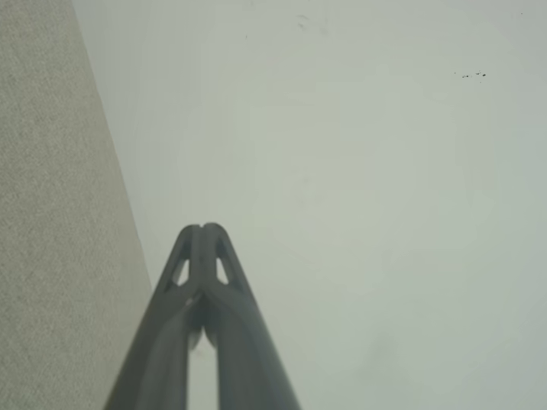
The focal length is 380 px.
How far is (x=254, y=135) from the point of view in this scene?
2.025 feet

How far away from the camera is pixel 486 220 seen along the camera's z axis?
76.3cm

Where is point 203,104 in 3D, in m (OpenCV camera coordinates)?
(-0.110, -0.159, 0.577)

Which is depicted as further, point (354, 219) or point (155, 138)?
point (354, 219)

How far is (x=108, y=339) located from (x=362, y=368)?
2.713 ft

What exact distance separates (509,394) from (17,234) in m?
1.162

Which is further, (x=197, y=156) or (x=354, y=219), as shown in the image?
(x=354, y=219)

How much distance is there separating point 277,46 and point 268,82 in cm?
5.3

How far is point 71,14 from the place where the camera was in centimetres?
31.1

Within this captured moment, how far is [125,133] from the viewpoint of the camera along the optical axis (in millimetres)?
586

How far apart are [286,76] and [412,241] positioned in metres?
0.419

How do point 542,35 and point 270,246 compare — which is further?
point 270,246

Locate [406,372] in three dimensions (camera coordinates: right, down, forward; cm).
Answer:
(32.4, 41.4, 96.8)

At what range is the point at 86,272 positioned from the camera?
290mm

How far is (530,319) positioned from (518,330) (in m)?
0.036

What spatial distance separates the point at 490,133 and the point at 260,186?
1.263 feet

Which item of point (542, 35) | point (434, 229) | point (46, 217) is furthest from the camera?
point (434, 229)

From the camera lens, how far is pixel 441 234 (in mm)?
775

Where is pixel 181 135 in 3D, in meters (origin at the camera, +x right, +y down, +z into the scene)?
(-0.152, -0.116, 0.601)

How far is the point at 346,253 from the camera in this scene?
2.564 ft

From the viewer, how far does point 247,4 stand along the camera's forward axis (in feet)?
1.670

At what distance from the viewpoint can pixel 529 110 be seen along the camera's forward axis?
646 millimetres

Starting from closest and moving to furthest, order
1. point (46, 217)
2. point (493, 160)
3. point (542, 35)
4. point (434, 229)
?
point (46, 217) < point (542, 35) < point (493, 160) < point (434, 229)
